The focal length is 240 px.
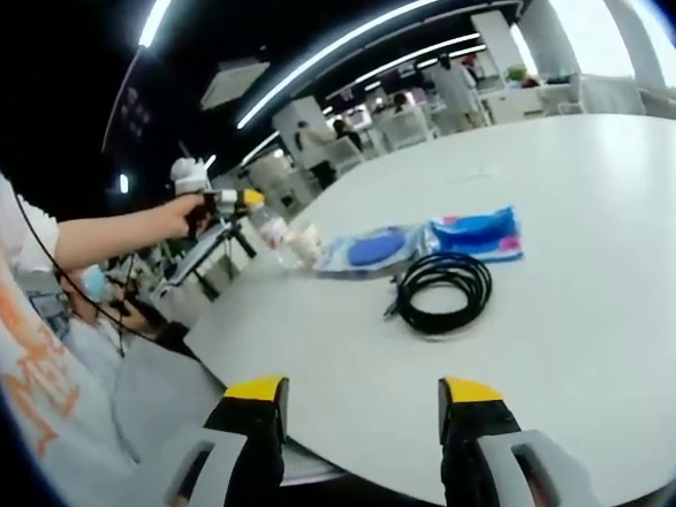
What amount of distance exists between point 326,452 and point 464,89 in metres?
2.989

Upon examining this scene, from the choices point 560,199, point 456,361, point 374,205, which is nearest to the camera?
point 456,361

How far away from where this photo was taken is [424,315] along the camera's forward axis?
23.2 cm

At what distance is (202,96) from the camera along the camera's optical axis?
2246 mm

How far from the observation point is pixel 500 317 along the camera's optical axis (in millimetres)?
195

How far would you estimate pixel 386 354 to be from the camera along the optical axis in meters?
0.239

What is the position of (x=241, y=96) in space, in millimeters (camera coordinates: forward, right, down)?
(3047, -1576, -2485)

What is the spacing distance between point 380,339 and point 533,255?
21.4 cm

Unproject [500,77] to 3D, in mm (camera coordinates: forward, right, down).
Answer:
(3301, 3338, -3862)

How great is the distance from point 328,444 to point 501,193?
46.7cm

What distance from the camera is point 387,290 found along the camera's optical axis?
0.325 metres

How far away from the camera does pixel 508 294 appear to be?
0.209 meters

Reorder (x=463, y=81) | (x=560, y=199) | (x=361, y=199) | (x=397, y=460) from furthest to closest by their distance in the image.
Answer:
(x=463, y=81)
(x=361, y=199)
(x=560, y=199)
(x=397, y=460)

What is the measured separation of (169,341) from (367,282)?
63.56 inches

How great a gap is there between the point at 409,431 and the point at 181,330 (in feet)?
5.680

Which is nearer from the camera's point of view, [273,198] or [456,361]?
[456,361]

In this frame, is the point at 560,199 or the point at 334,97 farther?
the point at 334,97

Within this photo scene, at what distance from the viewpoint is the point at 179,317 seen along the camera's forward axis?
4.834 ft

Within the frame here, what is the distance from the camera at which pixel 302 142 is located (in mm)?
3247

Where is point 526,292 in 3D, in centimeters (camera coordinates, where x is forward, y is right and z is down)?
(19.6, 19.6, 3.9)

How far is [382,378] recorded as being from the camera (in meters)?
0.216

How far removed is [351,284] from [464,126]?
2.871 metres
